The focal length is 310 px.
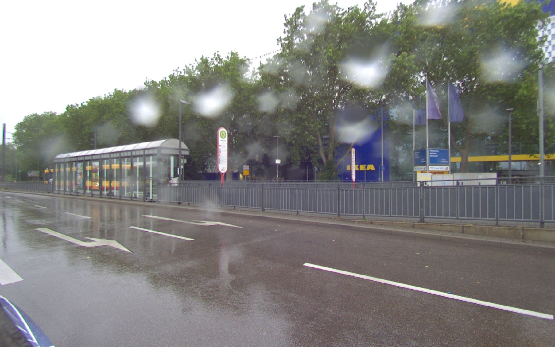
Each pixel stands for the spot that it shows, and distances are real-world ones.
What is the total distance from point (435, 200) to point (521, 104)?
3186cm

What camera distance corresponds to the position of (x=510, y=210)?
6337 millimetres

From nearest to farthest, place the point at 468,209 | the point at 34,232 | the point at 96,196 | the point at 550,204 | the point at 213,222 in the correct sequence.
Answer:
1. the point at 550,204
2. the point at 468,209
3. the point at 34,232
4. the point at 213,222
5. the point at 96,196

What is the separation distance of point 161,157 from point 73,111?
56.3 metres

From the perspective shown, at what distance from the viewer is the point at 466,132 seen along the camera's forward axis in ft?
124

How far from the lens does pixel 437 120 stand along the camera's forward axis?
36.0 meters

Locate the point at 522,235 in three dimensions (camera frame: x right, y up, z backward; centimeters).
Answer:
(469, -114, -608)

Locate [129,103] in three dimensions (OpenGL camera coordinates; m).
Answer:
(-25.73, 11.91, -52.19)

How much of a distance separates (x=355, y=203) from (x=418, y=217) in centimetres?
162

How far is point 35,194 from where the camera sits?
26.9 m

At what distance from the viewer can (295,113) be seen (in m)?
32.3

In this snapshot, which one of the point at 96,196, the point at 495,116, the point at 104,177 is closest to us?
the point at 104,177

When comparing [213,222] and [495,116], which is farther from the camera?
[495,116]

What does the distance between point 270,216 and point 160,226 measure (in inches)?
289

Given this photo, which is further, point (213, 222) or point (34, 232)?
point (213, 222)

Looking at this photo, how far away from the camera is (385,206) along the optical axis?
7.79 m

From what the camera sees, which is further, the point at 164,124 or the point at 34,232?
the point at 164,124

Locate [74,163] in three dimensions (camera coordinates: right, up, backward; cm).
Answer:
(-1619, 78, -2381)

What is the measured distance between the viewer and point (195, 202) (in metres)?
12.8

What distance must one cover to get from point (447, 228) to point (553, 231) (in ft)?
5.56

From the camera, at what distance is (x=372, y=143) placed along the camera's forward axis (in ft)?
193

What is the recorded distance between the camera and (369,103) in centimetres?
2947

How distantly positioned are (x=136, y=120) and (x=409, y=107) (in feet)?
147
